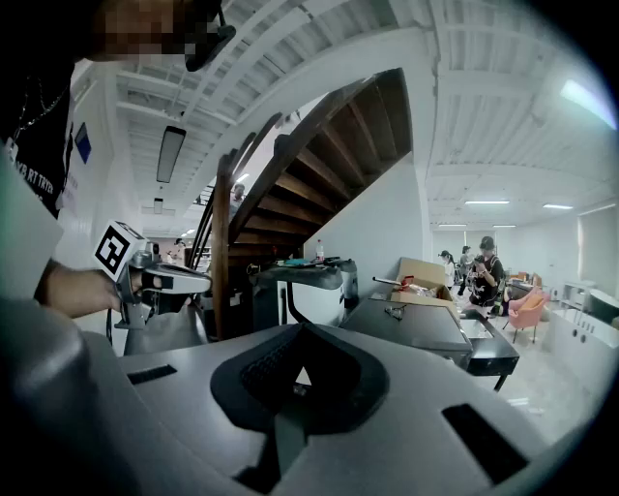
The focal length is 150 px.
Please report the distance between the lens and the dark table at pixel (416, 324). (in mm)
598 mm
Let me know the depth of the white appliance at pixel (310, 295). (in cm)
90.2 cm
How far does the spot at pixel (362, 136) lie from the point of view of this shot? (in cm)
111.1 cm
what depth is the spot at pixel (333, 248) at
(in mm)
2228 mm
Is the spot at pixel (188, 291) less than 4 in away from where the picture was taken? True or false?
False
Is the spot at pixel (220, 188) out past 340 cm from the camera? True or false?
False
